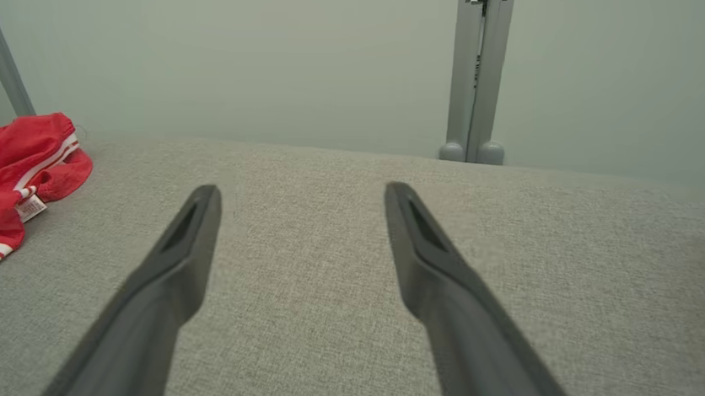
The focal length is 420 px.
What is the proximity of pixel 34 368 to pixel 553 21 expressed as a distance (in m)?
0.644

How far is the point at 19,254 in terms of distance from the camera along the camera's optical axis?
282 millimetres

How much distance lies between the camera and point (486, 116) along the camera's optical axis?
65.3 centimetres

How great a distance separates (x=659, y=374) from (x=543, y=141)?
1.582 ft

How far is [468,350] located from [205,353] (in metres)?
0.188

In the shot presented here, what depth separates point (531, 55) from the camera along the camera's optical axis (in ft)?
1.927

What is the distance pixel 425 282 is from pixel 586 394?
17.4cm

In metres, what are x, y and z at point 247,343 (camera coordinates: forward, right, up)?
(0.229, -0.058, -0.080)

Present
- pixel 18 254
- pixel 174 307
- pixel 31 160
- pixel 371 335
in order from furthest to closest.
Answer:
pixel 31 160
pixel 18 254
pixel 371 335
pixel 174 307

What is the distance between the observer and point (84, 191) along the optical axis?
0.353 m

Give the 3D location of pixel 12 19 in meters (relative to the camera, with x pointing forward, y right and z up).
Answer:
(0.659, -0.636, 0.333)

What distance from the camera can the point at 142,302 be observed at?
0.071 metres

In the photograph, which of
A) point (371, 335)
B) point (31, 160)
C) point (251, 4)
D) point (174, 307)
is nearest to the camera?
point (174, 307)

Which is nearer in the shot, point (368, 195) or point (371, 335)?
point (371, 335)

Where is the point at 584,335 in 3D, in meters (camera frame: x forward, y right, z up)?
(0.241, 0.120, -0.071)

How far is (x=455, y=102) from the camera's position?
644 millimetres

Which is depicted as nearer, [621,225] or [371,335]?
[371,335]

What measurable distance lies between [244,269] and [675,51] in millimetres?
587

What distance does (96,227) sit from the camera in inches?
12.13

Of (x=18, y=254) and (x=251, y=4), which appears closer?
(x=18, y=254)

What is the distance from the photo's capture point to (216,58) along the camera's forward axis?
2.126 feet

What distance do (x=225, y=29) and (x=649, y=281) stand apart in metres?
0.596

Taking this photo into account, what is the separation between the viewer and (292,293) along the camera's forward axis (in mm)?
258
